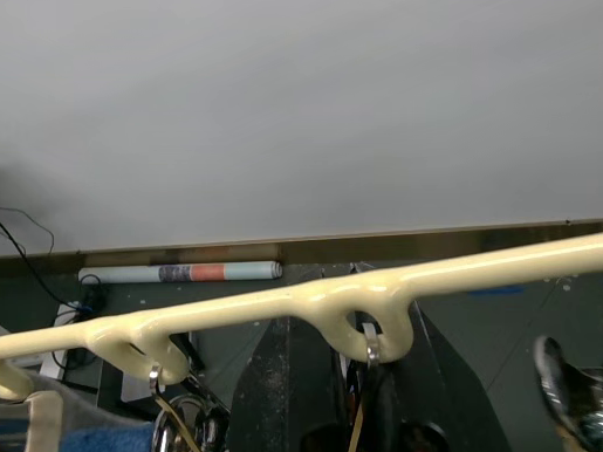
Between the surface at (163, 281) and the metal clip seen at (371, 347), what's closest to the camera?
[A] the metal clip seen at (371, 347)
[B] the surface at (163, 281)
[A]
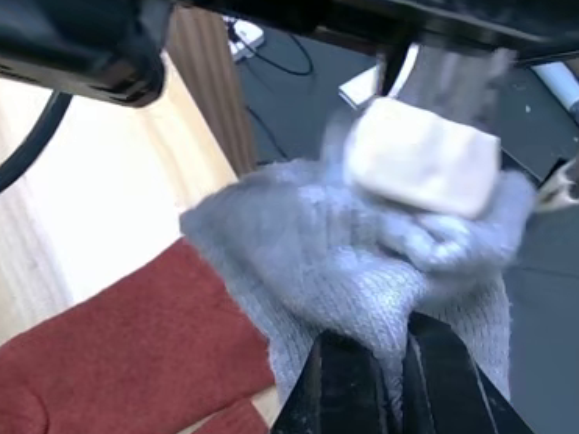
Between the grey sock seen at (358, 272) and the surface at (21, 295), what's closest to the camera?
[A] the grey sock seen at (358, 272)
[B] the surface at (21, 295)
[A]
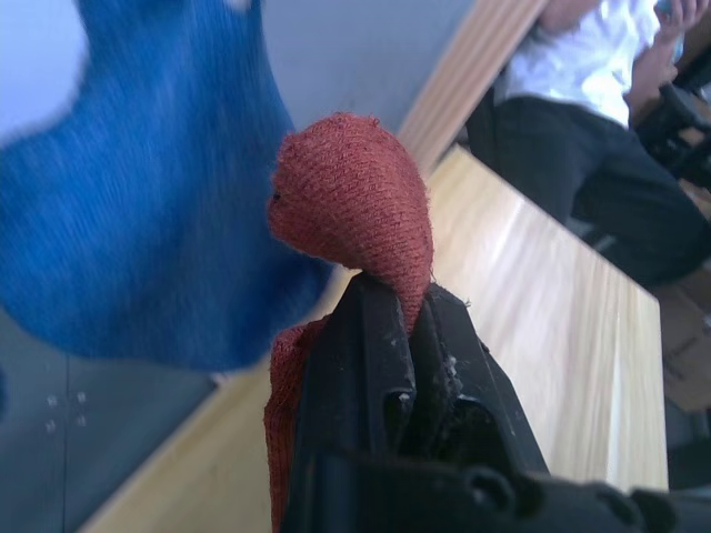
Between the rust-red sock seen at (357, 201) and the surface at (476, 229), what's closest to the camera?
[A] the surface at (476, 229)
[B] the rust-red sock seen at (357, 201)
[B]
